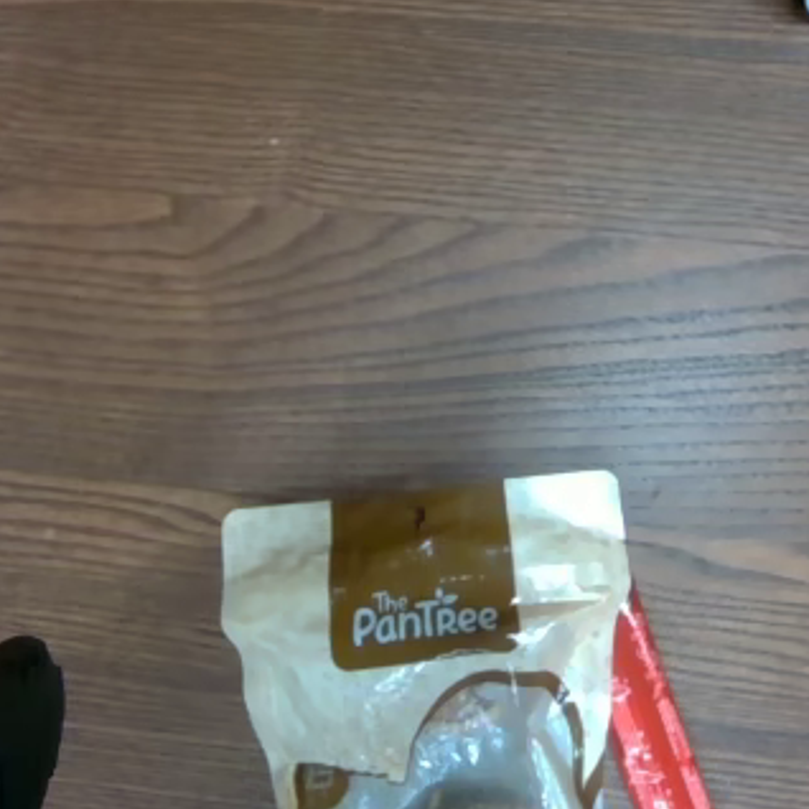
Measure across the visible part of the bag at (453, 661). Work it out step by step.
Physical size ≈ 14.1 cm
Edges: (242, 661), (609, 661)
Apparent size = 609 − 242 = 367 px
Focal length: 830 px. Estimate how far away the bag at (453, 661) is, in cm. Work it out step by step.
Depth = focal length × physical size / apparent size = 830 × 14.1 / 367 = 31.9 cm
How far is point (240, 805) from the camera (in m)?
0.33
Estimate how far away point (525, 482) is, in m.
0.33
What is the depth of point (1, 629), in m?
0.34
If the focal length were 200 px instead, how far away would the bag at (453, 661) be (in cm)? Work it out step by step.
Depth = focal length × physical size / apparent size = 200 × 14.1 / 367 = 7.7 cm
